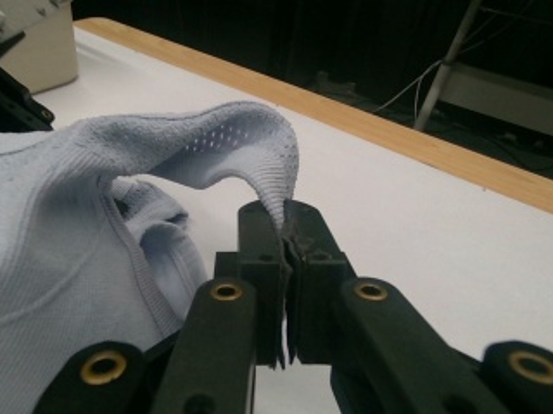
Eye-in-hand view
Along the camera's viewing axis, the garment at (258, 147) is 12 cm out.
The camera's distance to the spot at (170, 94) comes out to 37 cm.
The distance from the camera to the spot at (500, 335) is 21 cm.
